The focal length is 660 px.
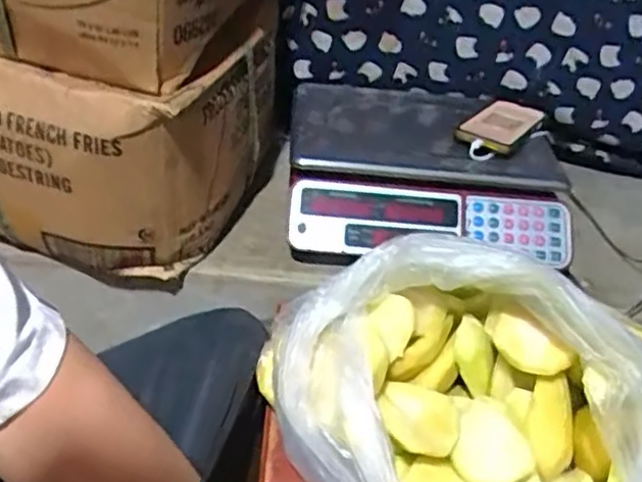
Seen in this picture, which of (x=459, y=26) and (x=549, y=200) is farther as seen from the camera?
(x=459, y=26)

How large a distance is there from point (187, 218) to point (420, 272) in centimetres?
26.8

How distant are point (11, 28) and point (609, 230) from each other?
2.630ft

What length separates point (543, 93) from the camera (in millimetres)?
967

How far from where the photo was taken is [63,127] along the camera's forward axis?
618mm

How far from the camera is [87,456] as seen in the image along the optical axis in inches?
14.36

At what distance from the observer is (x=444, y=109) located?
969mm

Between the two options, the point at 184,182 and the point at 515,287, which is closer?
the point at 515,287

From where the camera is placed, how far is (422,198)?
0.796m

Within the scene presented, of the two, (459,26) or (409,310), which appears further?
(459,26)

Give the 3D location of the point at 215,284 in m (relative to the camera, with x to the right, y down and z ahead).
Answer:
(-0.124, 0.051, 0.771)

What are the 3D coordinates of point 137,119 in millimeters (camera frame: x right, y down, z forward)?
(-169, -111, 601)

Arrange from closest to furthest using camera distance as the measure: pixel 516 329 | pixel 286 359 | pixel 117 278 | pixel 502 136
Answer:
pixel 286 359, pixel 516 329, pixel 117 278, pixel 502 136

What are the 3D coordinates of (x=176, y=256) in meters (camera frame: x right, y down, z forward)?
(-0.163, 0.018, 0.739)

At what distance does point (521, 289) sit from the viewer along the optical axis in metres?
0.574

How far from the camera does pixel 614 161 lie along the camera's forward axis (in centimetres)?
104.9

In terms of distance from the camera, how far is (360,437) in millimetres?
525

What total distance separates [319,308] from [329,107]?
478 mm

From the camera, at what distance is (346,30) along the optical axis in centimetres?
93.4

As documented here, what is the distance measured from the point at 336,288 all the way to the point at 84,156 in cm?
27.3

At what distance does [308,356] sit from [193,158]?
243 millimetres

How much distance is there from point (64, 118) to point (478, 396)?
0.470 m

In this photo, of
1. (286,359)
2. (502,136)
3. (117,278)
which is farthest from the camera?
(502,136)
